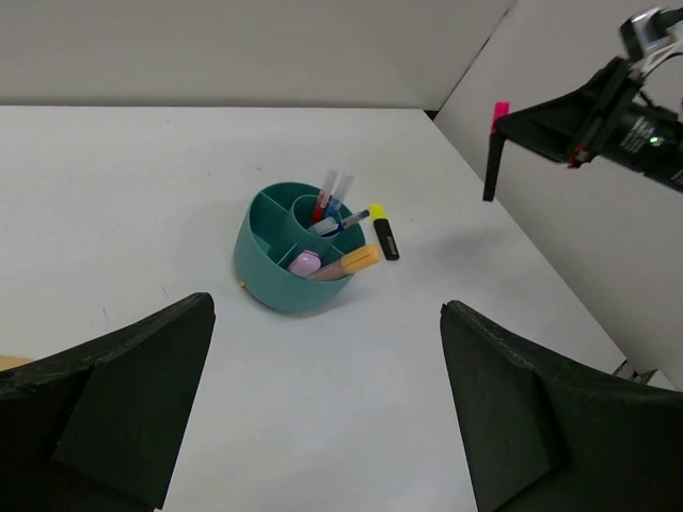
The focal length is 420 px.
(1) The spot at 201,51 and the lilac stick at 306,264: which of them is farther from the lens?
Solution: The spot at 201,51 is the more distant one.
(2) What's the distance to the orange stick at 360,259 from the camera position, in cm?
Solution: 46.4 cm.
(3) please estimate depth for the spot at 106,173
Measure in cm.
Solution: Looks like 52.9 cm.
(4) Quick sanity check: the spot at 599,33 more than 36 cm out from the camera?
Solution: Yes.
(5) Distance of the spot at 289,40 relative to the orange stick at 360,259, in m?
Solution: approx 0.422 m
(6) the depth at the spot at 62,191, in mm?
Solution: 489 mm from the camera.
